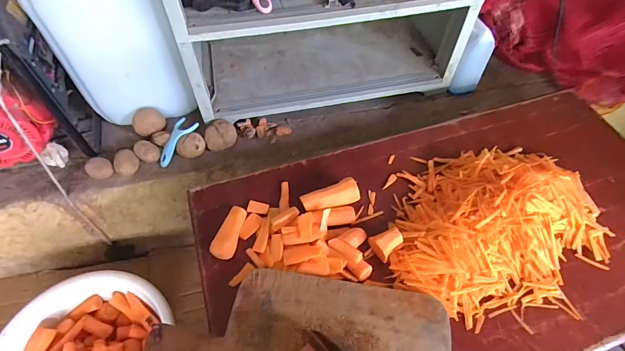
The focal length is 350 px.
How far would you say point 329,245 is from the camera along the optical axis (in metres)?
0.54

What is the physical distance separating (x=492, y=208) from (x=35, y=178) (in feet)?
3.00

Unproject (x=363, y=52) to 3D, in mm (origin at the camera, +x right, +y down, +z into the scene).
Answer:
(135, -324, 910)

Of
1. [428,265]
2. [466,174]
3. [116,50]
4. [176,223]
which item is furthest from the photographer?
[176,223]

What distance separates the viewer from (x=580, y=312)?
504 millimetres

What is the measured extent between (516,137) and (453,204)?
0.29m

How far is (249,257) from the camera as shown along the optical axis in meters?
0.54

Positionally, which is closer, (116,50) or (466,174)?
(466,174)

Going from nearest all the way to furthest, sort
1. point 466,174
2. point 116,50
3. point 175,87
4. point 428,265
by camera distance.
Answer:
point 428,265, point 466,174, point 116,50, point 175,87

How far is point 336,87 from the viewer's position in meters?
0.84

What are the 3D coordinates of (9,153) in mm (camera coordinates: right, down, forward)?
(-603, -44, 687)

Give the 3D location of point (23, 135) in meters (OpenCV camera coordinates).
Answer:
(-0.538, -0.075, 0.643)

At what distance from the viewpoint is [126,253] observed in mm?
932

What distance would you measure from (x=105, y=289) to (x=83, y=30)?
578 millimetres

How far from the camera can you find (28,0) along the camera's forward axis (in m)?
0.57

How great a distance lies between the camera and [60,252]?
869 millimetres

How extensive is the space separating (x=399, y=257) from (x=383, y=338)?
0.13 meters

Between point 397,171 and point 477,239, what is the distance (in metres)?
0.18

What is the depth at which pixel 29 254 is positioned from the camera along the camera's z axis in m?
0.84

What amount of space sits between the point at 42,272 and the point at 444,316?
984 mm

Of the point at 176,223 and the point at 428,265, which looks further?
the point at 176,223

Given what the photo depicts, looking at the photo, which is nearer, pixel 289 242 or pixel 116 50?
pixel 289 242

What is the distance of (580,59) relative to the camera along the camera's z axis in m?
0.85
